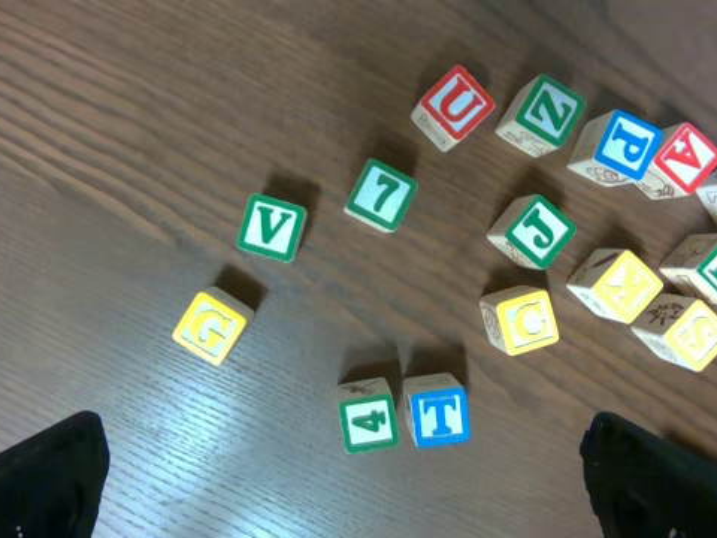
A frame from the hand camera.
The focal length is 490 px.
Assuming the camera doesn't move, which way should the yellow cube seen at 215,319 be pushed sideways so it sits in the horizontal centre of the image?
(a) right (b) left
a
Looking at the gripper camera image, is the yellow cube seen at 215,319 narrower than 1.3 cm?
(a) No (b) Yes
a
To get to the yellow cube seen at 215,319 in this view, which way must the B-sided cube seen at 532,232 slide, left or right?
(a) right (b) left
b
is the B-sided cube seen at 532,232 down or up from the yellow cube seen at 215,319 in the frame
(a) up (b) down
a
